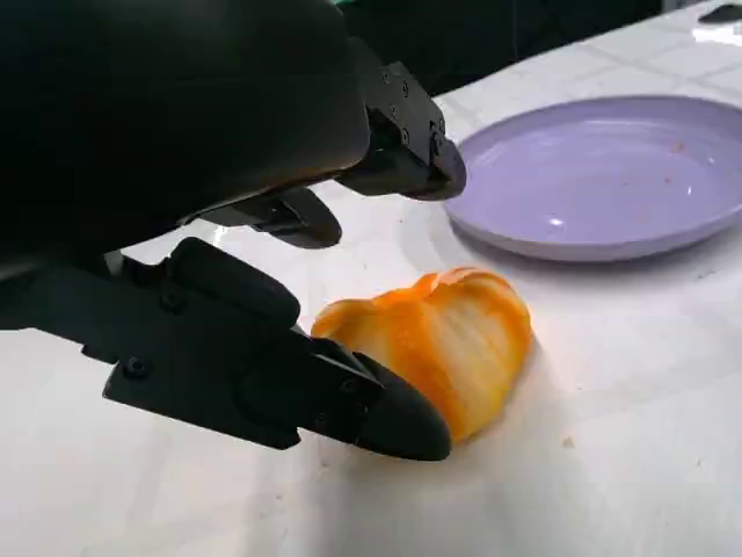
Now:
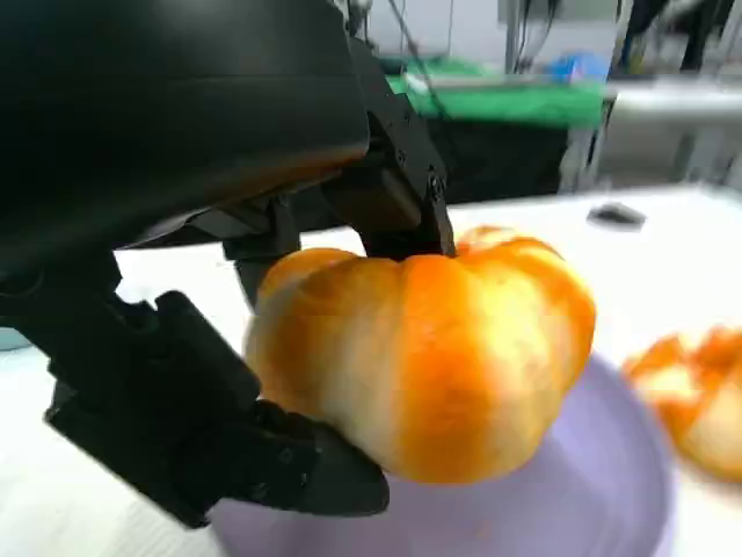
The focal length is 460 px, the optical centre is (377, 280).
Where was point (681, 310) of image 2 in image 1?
out of view
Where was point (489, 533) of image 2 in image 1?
[651, 220]
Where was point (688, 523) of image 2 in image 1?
out of view
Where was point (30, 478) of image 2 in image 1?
[329, 254]
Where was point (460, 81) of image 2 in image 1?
out of view
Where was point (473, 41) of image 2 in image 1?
out of view
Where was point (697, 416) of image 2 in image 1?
out of view
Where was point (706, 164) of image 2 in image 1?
out of view
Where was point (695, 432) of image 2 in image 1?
out of view
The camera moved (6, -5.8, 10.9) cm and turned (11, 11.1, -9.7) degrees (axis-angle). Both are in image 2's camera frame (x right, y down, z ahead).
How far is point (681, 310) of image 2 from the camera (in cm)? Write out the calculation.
Same point in image 1: out of view, so can't triangulate
Estimated depth ≈ 34.0 cm
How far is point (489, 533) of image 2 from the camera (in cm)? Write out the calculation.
Same point in image 1: (651, 220)
Lens distortion: small
Without the rotation = (651, 220) rotated by (-11, -11.1, 9.7) degrees = (541, 346)
Parallax in y = 346 − 533 = -187 px
Pixels from centre = 346 − 280 = 66 px
Depth = (focal length × move down − pixels from centre × move ahead) / parallax = (460 × (-5.8) − 66 × 10.9) / (-187) = (-2668 − 719.4) / (-187) = -3387.4 / (-187) = 18.1 cm
